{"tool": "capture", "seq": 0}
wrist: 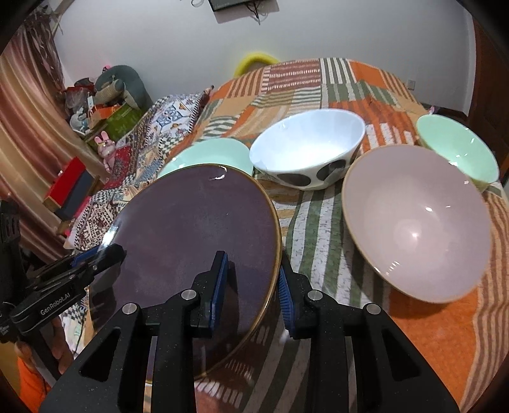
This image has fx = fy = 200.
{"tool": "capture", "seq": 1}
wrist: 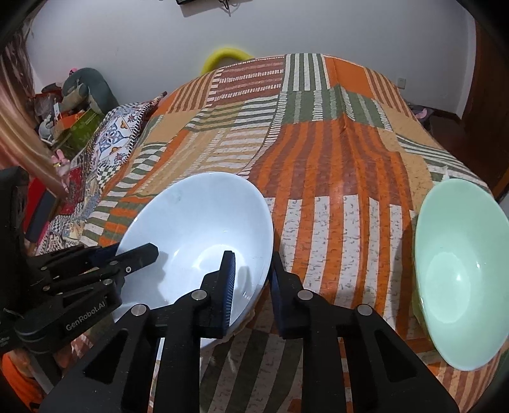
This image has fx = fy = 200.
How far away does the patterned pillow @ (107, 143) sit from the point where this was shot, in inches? 18.4 inches
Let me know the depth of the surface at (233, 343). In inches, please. 4.3 inches
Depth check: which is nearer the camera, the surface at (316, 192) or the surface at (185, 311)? The surface at (185, 311)
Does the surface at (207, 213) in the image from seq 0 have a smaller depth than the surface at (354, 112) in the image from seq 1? Yep
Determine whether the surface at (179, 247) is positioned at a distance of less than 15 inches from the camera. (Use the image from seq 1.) Yep
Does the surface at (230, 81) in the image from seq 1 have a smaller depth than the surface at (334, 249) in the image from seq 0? Nope
